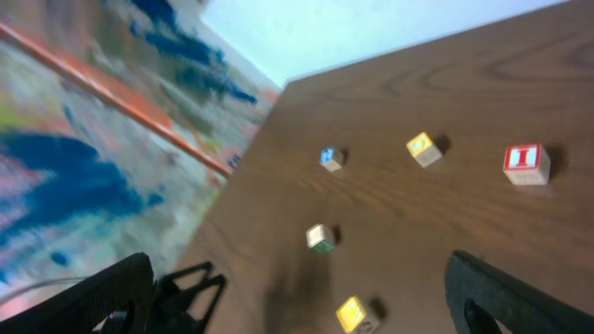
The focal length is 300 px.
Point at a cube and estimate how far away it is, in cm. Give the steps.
Pixel: (526, 162)
Edges: (526, 144), (526, 185)
Size in pixels = 185 - 144 = 41 px
Real size ~ 4.1 cm
Depth = focal length * real size / size in pixels = 300 * 4.1 / 41 = 30.0 cm
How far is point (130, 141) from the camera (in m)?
0.894
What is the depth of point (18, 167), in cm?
74.3
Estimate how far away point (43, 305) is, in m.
0.064
